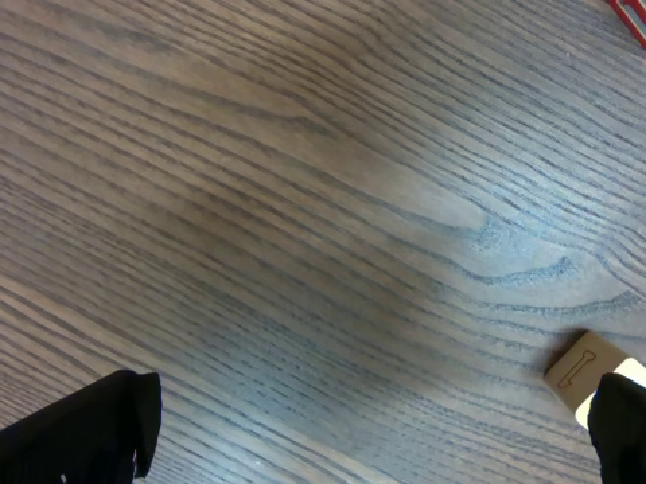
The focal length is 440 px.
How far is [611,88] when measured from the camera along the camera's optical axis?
0.518ft

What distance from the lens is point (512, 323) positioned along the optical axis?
17.3cm

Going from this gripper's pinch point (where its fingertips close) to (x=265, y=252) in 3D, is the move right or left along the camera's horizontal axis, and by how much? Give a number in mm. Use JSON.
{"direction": "left", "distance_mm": 30}

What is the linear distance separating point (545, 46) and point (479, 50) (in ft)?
0.082

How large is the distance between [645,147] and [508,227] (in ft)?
0.200

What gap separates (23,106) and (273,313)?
13.1 centimetres

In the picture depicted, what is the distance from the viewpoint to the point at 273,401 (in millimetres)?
189

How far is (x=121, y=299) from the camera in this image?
191mm

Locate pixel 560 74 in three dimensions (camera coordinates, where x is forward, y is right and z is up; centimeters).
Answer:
(15.9, 9.1, 6.4)

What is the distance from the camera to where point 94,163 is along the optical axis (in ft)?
0.606

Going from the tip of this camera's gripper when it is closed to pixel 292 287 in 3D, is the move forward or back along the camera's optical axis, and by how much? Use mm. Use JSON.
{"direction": "forward", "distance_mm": 87}

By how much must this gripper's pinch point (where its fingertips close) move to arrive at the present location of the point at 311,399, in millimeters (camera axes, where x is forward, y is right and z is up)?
(92, -11, -33)

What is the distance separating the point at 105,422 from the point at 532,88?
0.171 metres

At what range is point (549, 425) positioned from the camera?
0.177 meters

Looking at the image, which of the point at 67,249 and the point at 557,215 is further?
the point at 67,249

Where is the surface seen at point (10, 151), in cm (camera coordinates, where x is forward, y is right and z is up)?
(18.8, -12.8, 3.7)

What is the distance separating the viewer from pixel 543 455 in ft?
0.586

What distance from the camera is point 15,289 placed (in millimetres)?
196

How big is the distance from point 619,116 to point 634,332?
0.087m

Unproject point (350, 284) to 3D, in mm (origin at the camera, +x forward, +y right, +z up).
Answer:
(179, 12, -17)

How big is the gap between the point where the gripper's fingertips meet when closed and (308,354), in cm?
9.2

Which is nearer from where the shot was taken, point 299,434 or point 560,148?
point 560,148

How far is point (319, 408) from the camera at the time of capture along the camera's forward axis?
0.187 m

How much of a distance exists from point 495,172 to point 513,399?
95 millimetres

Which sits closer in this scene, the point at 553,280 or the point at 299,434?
the point at 553,280
